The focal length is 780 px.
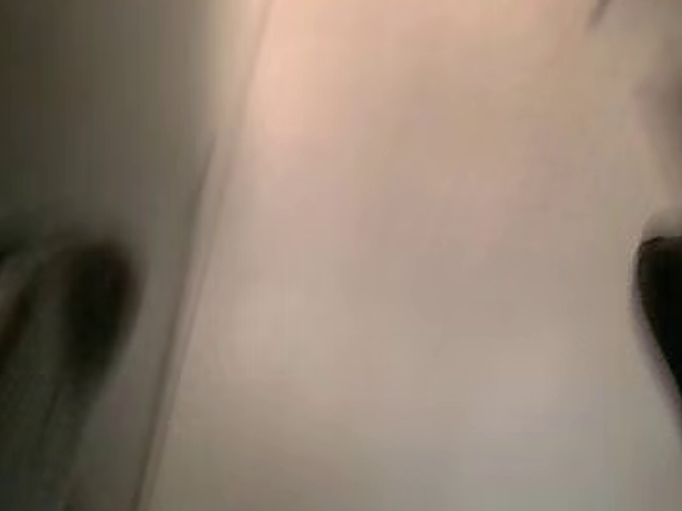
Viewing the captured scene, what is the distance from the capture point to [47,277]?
0.265 ft

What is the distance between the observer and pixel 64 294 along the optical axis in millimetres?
83

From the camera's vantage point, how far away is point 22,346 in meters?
0.07

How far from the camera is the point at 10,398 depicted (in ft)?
0.24
